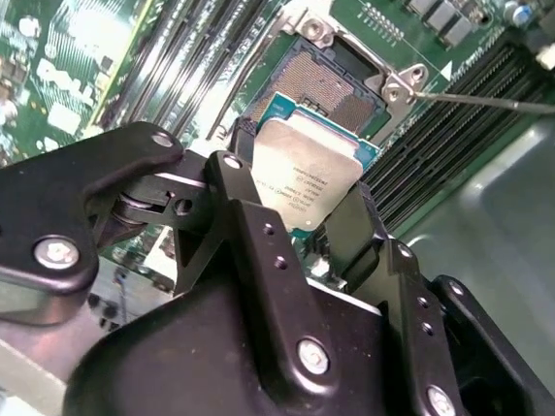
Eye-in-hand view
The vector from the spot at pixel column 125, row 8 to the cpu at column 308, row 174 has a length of 10 centimeters.
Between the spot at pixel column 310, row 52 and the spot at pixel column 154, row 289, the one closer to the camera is the spot at pixel column 310, row 52.
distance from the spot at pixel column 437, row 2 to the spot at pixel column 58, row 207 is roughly 16 centimeters
